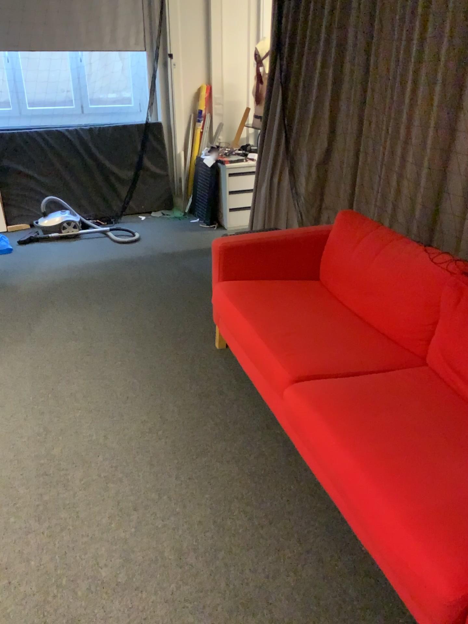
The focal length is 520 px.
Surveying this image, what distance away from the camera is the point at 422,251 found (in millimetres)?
2246

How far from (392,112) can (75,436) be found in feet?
7.53

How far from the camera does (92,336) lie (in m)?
3.03

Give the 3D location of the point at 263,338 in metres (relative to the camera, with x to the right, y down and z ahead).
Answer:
(0.12, 0.14, 2.13)

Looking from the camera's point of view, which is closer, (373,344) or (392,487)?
(392,487)

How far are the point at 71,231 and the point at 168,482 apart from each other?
11.0 ft

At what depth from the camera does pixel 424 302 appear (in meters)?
2.06

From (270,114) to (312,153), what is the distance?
0.59m

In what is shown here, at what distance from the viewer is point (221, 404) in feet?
7.98

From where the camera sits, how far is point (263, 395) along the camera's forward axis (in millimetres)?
2082

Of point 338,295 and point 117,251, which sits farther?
point 117,251

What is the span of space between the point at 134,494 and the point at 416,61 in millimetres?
2383

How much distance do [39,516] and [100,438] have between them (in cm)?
44

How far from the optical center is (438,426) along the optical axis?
163 centimetres

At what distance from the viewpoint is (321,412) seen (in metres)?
1.71

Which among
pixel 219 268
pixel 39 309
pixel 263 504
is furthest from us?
pixel 39 309

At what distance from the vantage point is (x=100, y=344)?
9.67 feet

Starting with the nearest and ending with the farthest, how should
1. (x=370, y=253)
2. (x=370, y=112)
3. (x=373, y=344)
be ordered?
(x=373, y=344) < (x=370, y=253) < (x=370, y=112)

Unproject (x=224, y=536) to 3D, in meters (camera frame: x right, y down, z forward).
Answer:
(-0.03, 0.78, 1.75)

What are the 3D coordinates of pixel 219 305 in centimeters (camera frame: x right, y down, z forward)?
(-7, 0, 251)

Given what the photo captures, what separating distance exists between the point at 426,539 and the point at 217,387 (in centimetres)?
143

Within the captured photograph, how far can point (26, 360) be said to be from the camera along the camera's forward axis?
2779 millimetres

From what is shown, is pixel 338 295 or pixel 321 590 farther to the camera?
pixel 338 295
